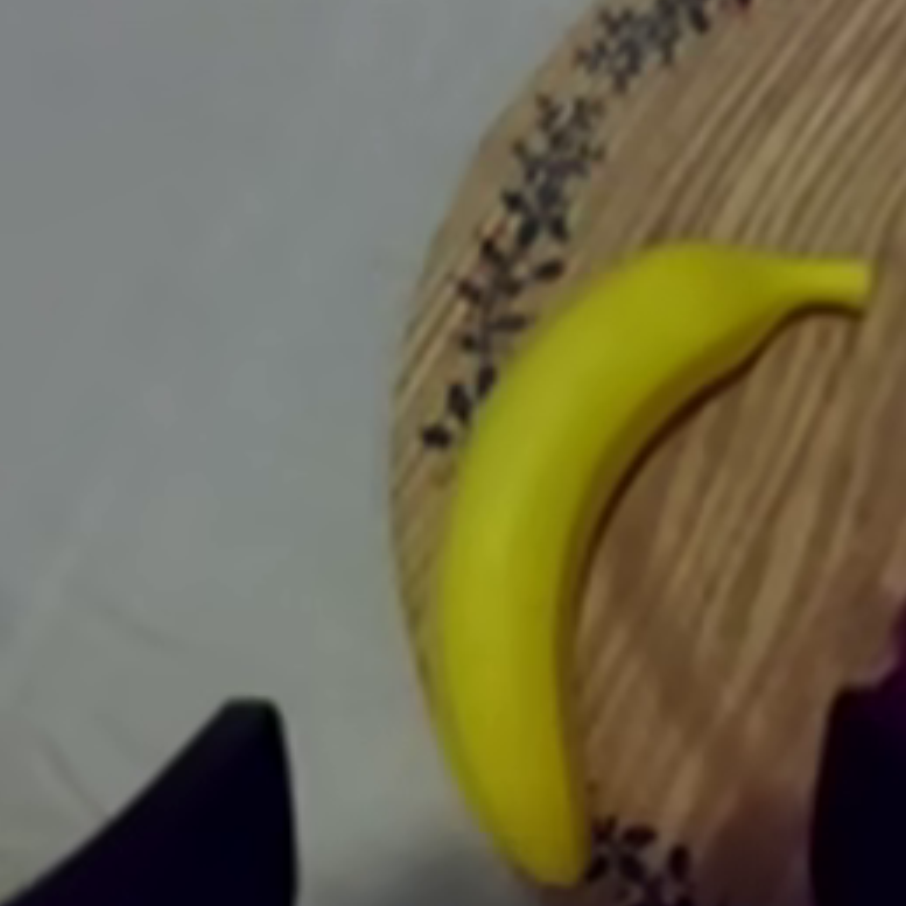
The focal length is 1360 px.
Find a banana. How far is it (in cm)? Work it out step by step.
Pixel: (568, 508)
Edges: (458, 785), (727, 247)
Apparent span = sqrt((727 - 458)^2 + (785 - 247)^2) = 602 px
Real span: about 13.4 cm
Depth = focal length * real span / apparent span = 1360 * 13.4 / 602 = 30.3 cm
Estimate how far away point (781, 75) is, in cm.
33.1
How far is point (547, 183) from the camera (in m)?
0.337
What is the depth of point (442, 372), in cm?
33.3
